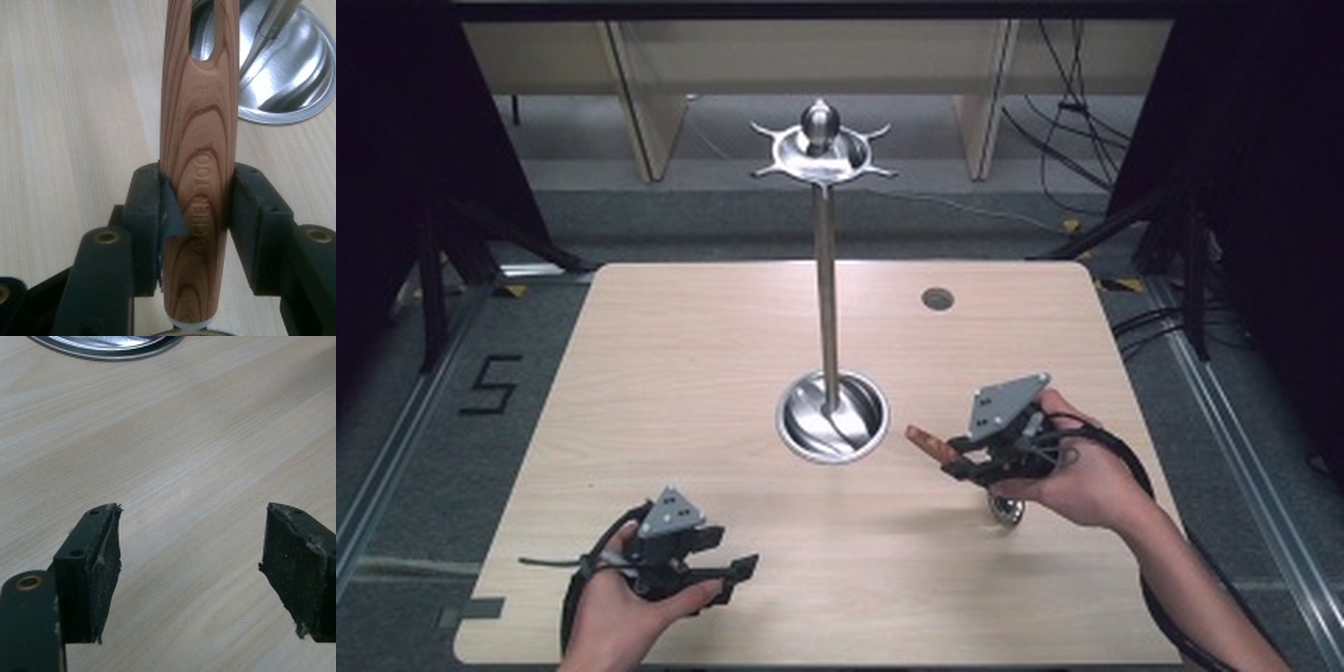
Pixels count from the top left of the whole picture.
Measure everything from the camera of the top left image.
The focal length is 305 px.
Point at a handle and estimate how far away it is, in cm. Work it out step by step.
Location: (201, 140)
Edge pixels: (161, 159), (235, 162)
Span in pixels = sqrt((235 - 161)^2 + (162 - 159)^2) = 74 px
Real span: about 2.2 cm
Depth = focal length * real span / span in pixels = 305 * 2.2 / 74 = 9.1 cm
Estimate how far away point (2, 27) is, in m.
0.23
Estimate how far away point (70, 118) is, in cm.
21.0
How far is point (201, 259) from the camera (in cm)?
9.7
